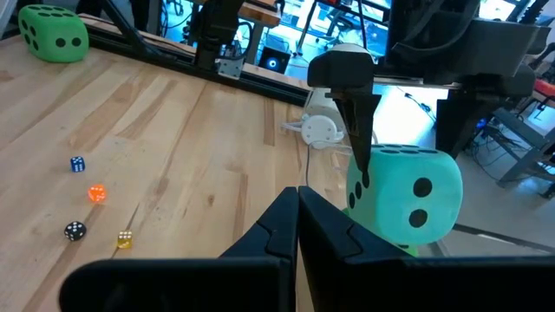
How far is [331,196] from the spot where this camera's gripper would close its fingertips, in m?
0.372

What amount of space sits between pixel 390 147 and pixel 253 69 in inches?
22.86

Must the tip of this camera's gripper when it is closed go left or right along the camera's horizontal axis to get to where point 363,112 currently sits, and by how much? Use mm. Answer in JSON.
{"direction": "right", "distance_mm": 62}

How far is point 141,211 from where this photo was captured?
333 millimetres

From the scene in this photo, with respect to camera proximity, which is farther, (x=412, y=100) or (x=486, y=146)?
(x=412, y=100)

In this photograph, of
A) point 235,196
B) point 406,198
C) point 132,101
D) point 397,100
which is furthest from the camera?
point 397,100

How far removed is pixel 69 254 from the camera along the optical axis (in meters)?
0.271

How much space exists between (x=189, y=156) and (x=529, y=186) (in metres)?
3.788

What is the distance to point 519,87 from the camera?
235mm

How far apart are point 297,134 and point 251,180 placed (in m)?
0.192

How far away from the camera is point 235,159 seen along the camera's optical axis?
1.529 feet

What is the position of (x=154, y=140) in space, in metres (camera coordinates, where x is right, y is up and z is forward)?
(-0.189, 0.020, 0.439)

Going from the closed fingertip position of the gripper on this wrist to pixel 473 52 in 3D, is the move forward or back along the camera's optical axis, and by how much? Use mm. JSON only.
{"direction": "forward", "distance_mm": 79}

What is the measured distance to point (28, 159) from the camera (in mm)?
340

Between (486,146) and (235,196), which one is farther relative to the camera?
(486,146)

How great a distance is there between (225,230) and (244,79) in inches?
17.56

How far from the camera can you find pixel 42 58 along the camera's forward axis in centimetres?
51.3

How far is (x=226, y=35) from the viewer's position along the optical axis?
599 millimetres

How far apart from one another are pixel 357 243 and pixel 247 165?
15.91 inches

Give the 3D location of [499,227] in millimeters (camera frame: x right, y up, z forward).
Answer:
(1722, -567, 2148)

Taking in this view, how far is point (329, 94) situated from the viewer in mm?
251

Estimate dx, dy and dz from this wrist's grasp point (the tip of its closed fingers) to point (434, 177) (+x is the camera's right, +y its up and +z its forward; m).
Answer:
(0.127, -0.002, 0.133)

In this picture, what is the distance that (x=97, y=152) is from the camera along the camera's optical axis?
38.3 centimetres

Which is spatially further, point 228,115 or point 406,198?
point 228,115

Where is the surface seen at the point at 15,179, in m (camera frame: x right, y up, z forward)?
(-0.293, -0.029, 0.314)

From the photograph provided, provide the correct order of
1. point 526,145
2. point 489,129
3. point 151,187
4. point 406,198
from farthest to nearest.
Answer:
1. point 489,129
2. point 526,145
3. point 151,187
4. point 406,198

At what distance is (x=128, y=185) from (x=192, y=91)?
0.989 feet
